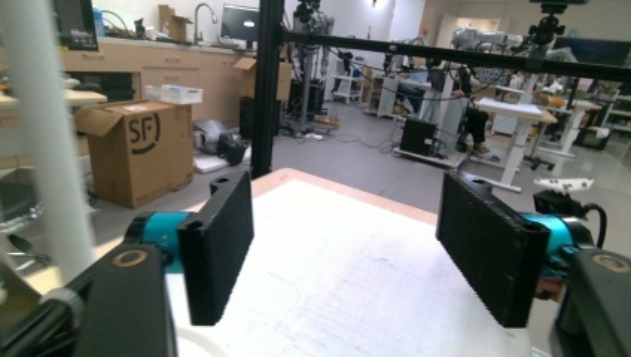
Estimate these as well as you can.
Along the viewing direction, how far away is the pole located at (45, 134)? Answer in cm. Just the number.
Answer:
15.7
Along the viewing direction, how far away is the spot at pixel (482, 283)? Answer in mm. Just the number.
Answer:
83
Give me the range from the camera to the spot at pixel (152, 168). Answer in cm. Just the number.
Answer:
186.3
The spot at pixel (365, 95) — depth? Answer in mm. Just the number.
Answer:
5537
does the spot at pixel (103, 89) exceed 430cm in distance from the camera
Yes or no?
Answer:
no
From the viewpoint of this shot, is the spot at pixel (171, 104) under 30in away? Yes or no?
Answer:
no
